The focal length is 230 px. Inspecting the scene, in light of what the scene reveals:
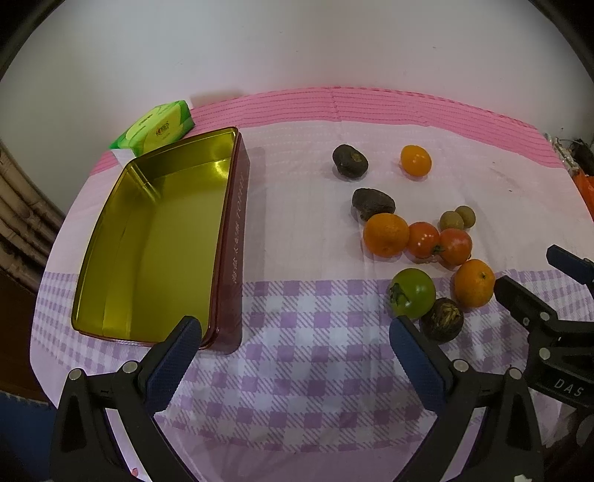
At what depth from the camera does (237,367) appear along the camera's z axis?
157 mm

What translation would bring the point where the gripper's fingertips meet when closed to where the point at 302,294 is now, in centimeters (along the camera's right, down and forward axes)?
(0.6, 0.0, 4.9)

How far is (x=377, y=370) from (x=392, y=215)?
0.119m

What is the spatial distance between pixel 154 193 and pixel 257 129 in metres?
0.176

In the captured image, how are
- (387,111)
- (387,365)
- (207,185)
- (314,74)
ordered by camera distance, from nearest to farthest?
(387,365) < (207,185) < (387,111) < (314,74)

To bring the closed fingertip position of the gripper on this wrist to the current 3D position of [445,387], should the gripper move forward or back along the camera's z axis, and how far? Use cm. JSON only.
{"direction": "back", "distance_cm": 7.6}

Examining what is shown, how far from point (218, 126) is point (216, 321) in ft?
1.119

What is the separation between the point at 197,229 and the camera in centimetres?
22.5

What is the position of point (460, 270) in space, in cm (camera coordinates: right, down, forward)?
(13.6, 1.5, 15.3)

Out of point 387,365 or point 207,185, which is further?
point 207,185

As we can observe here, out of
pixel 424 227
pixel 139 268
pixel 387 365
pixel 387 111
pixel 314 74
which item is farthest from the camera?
pixel 314 74

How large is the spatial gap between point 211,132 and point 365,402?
31.1 cm

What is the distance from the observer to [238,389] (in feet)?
0.486

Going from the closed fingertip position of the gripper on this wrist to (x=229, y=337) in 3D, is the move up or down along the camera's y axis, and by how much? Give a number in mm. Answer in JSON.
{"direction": "down", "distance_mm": 26}

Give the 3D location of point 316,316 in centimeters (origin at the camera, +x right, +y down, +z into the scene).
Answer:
(1.6, 5.0, 17.0)

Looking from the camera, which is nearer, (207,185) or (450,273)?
(450,273)

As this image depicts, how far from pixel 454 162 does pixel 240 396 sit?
35.8 cm

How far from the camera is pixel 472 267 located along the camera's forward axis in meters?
0.144

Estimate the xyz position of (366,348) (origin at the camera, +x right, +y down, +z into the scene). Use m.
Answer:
(0.053, 0.072, 0.154)

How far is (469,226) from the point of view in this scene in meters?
0.181

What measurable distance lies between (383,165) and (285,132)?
14.6 centimetres

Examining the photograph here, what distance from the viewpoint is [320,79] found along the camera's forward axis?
1.162 feet

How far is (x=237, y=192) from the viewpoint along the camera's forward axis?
7.92 inches

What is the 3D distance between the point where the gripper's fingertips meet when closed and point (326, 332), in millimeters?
48

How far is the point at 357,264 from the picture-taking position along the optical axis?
7.38 inches

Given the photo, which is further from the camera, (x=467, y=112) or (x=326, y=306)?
(x=467, y=112)

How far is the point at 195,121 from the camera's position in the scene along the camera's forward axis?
365 millimetres
